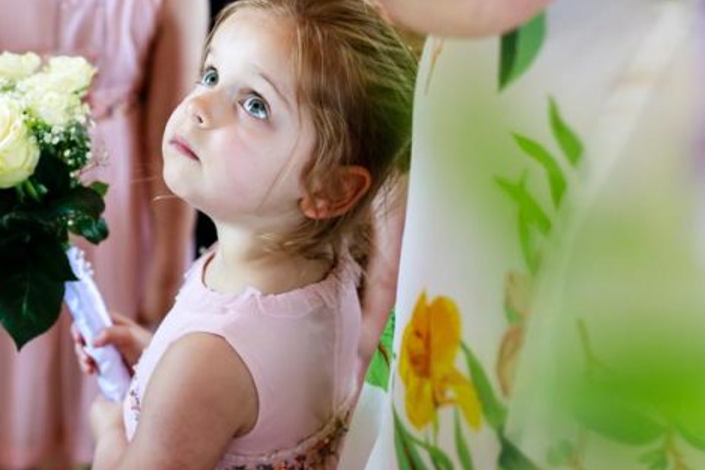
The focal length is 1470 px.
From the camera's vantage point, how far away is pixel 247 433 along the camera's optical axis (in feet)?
3.52

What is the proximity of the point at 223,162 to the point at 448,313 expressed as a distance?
0.75 ft

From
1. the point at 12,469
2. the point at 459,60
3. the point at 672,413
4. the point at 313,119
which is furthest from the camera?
the point at 12,469

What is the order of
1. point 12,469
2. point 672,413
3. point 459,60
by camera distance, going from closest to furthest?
point 672,413
point 459,60
point 12,469

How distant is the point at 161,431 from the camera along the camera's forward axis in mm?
1041

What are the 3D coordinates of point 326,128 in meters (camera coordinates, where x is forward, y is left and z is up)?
(1.03, 0.02, 0.08)

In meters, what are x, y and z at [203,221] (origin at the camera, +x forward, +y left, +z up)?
(1.27, 0.13, 0.01)

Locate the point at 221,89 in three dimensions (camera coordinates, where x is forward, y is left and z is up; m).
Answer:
(1.01, 0.09, 0.10)

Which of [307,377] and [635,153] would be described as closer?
[635,153]

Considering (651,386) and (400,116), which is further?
(400,116)

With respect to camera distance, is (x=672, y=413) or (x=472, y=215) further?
(x=472, y=215)

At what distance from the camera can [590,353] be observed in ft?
2.47

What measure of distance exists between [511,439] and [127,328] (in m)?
0.44

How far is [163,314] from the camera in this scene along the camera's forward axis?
1308mm

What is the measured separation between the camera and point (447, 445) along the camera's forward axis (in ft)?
2.85

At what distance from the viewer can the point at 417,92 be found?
87 centimetres

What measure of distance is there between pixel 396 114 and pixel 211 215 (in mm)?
153

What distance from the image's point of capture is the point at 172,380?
104 centimetres

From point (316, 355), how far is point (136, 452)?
149mm

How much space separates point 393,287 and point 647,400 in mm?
440

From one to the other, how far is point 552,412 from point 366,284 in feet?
1.23

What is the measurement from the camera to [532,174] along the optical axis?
2.56 ft

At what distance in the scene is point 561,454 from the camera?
803 mm
